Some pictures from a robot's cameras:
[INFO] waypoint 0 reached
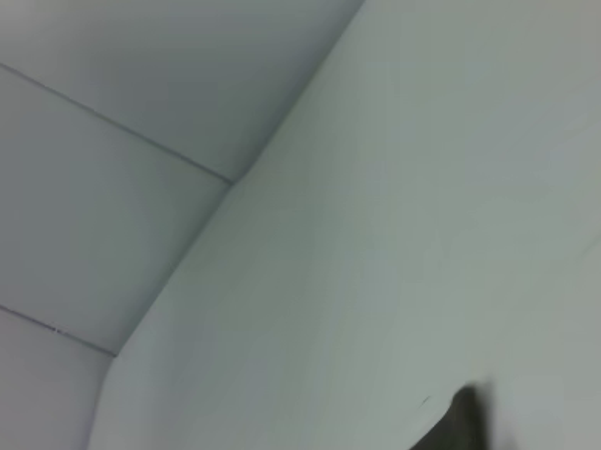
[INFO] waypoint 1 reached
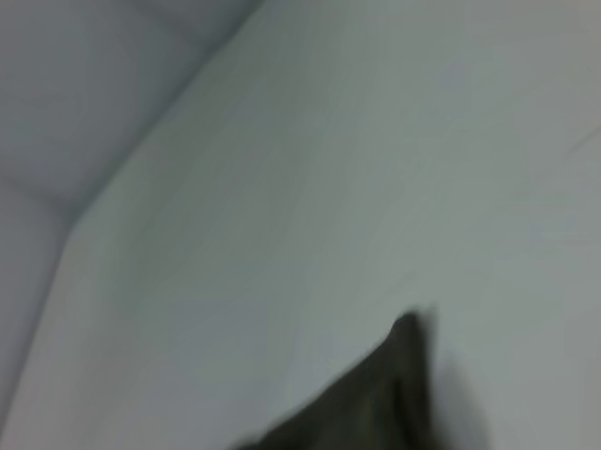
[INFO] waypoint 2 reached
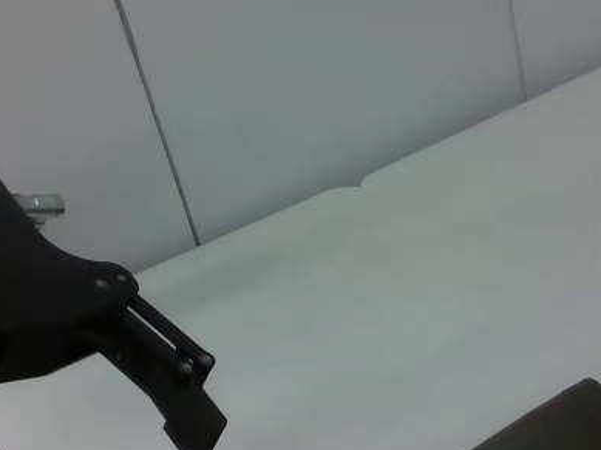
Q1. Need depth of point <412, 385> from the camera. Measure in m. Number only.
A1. 0.553

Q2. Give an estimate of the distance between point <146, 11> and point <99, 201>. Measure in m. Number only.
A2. 0.165

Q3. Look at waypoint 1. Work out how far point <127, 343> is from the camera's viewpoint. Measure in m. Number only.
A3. 0.841

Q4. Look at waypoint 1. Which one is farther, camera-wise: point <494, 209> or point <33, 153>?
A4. point <33, 153>

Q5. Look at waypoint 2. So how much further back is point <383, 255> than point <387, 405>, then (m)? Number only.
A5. 0.180

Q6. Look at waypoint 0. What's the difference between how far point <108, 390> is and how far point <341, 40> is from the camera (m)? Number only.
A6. 0.273

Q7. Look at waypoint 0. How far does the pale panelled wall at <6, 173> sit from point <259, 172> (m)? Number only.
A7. 0.320

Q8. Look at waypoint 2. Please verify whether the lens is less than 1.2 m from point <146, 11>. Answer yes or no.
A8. yes

